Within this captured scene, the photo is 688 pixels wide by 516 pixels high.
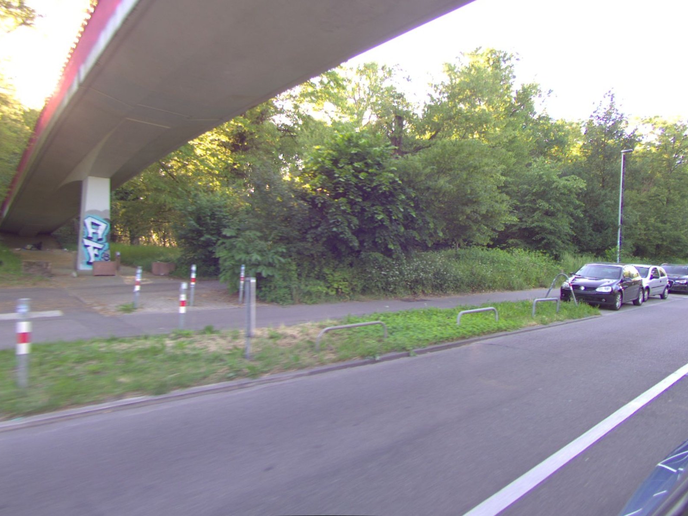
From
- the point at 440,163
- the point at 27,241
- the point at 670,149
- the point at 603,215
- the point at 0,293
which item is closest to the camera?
the point at 0,293

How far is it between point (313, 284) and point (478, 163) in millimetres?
6644

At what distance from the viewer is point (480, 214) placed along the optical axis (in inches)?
634

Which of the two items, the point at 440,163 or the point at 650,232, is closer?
the point at 440,163

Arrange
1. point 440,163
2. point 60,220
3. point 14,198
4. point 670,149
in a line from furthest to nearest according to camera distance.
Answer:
1. point 670,149
2. point 60,220
3. point 14,198
4. point 440,163

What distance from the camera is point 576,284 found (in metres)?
14.5

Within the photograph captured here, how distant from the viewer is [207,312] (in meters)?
9.25

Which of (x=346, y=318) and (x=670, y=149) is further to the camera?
(x=670, y=149)

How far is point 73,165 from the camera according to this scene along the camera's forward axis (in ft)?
57.7

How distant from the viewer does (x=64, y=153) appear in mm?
16236

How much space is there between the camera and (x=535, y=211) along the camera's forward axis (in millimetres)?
26569

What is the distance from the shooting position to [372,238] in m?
12.6

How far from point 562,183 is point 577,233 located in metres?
4.77

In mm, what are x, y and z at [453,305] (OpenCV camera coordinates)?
(3043, 1267, 12068)

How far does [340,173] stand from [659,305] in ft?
40.6

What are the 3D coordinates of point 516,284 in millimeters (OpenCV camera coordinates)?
(7695, 1155, 19340)

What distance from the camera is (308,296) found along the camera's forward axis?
11552 mm

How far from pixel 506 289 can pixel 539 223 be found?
9126mm

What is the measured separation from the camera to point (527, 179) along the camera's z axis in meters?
31.8

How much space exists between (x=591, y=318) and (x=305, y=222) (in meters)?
8.15

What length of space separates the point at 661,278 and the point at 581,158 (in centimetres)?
3244

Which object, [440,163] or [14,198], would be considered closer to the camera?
[440,163]

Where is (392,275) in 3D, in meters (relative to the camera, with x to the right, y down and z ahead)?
(1.56, 0.55, 13.86)
